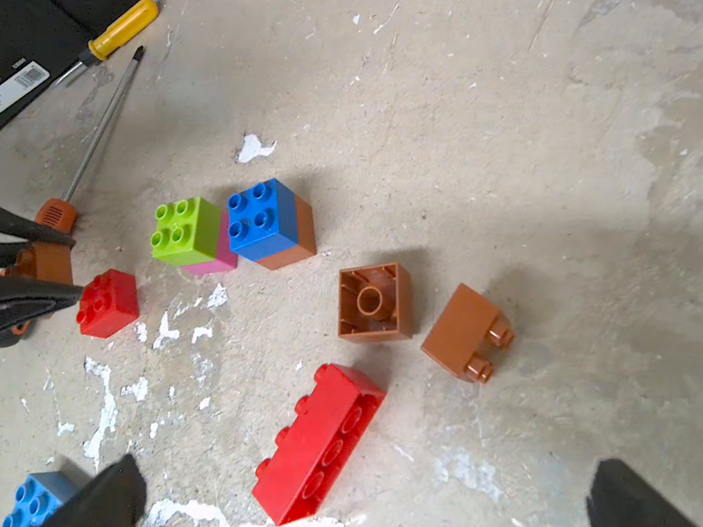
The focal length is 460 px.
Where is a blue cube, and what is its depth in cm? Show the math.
Location: (261, 220)
Edge pixels: (229, 222), (296, 217)
Span in the image = √((296 - 229)² + (222 - 217)²) = 67 px
Actual span ≈ 3.6 cm
Depth = focal length · actual span / span in the image = 460 · 3.6 / 67 = 24.7 cm
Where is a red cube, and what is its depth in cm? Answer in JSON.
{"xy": [106, 311], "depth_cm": 29.8}
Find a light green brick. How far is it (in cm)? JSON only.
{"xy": [183, 243], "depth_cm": 26.1}
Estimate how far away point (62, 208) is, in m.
0.365
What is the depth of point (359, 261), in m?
0.255
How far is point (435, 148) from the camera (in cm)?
25.9
